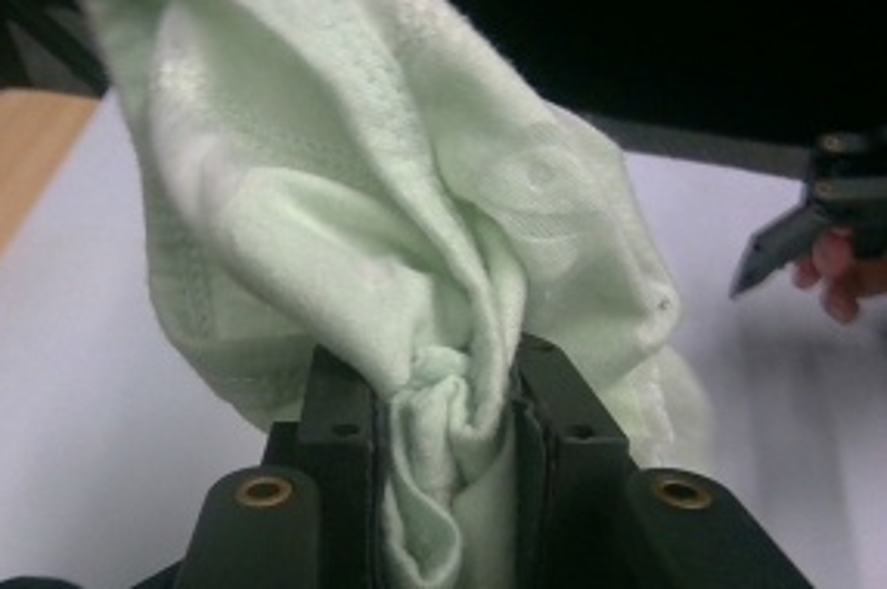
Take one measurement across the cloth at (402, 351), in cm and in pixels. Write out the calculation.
Physical size ~ 8.3 cm
Edges: (226, 397), (670, 283)
Apparent size = sqrt((670 - 226)**2 + (397 - 283)**2) = 458 px
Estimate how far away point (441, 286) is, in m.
0.10
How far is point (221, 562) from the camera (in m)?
0.06
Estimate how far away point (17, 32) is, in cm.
132.1
